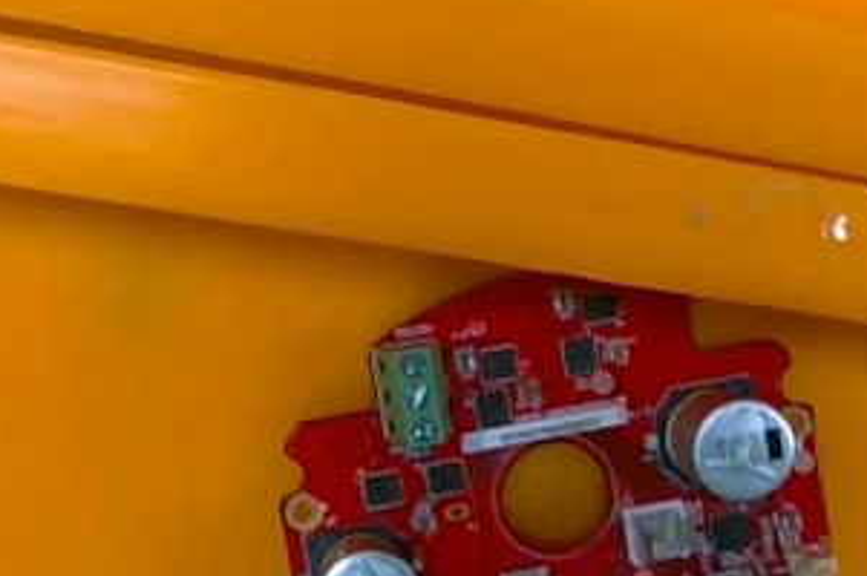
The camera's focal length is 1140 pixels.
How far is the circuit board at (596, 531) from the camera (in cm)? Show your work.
Actual size: about 9.1 cm
Edges: (296, 575), (823, 499)
Apparent size = sqrt((823 - 296)^2 + (575 - 499)^2) = 532 px
Depth = focal length * actual size / apparent size = 1140 * 9.1 / 532 = 19.5 cm
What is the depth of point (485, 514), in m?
0.191
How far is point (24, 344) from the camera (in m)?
0.186
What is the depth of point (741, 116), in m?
0.119
